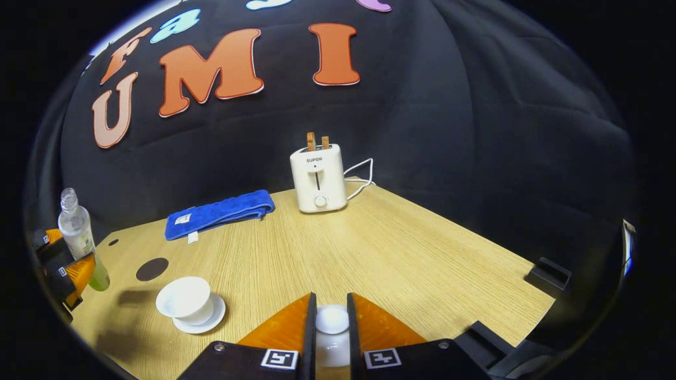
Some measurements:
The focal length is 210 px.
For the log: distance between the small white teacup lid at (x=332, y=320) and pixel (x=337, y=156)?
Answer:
44.5 cm.
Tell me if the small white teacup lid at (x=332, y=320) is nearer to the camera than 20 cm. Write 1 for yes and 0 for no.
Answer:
1
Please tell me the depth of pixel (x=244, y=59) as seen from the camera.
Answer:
52.9 cm.
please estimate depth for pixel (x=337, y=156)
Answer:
51.0 cm.
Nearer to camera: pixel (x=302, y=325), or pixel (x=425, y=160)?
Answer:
Pixel (x=302, y=325).
